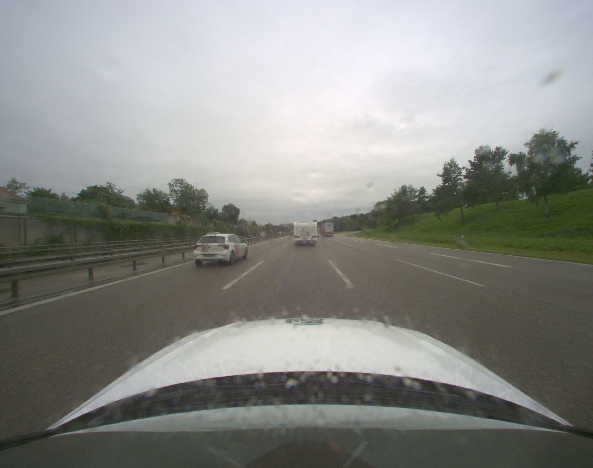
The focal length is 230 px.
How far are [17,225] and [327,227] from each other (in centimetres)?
5465

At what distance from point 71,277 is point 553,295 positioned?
14.1 m

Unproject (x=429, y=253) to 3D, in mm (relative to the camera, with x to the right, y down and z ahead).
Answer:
(8656, 1241, 14945)

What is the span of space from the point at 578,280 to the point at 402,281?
203 inches

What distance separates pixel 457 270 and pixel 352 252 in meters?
8.32

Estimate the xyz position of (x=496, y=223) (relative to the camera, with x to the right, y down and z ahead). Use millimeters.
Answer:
(25933, -1308, 29669)

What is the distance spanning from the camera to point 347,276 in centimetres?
785

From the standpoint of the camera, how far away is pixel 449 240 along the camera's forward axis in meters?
25.7

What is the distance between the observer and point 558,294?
5222mm

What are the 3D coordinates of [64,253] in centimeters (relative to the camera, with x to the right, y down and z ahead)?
(-977, 81, 1008)

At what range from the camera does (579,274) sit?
7.55m

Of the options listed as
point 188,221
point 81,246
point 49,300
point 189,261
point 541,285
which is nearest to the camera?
point 49,300

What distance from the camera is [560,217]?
23.1m

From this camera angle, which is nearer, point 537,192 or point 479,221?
point 537,192

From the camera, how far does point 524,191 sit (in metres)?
27.0

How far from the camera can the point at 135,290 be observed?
6199 millimetres

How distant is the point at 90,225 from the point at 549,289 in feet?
136

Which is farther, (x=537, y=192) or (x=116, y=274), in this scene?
(x=537, y=192)

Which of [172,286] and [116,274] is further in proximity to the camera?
[116,274]

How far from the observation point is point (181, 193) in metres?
63.1

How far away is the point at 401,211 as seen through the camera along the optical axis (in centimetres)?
5727

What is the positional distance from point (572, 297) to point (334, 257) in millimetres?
9538

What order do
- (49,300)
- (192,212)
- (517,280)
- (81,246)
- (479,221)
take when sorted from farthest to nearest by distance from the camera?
(192,212) > (479,221) > (81,246) > (517,280) > (49,300)
